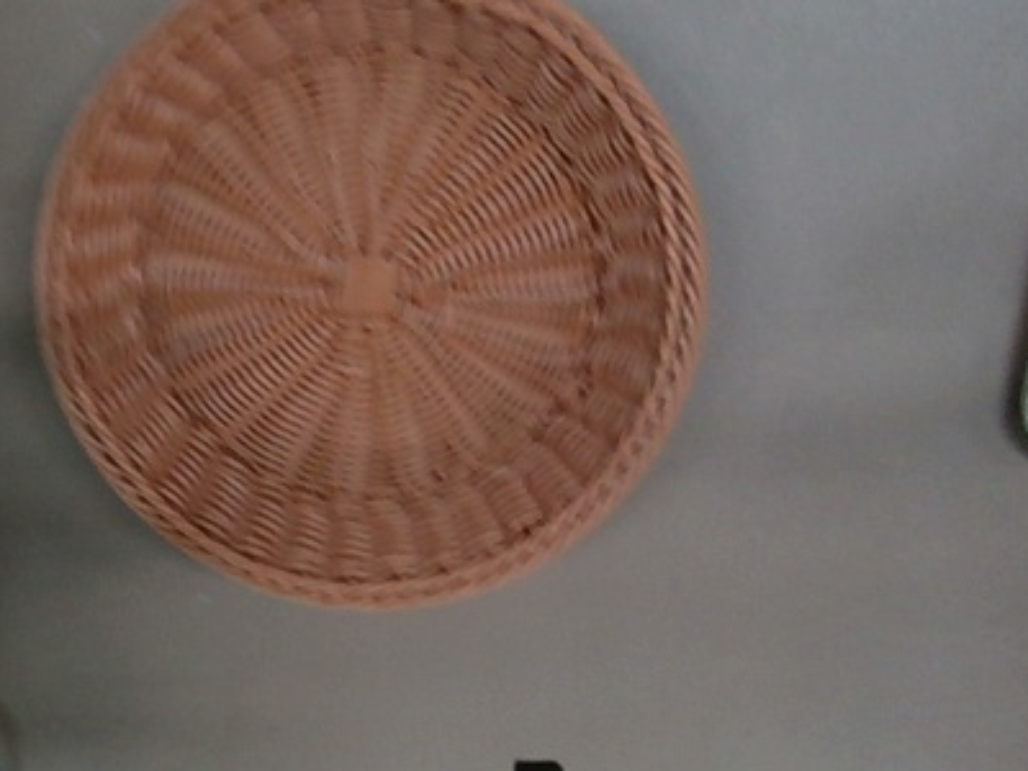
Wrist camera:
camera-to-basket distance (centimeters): 47.7
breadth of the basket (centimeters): 29.1
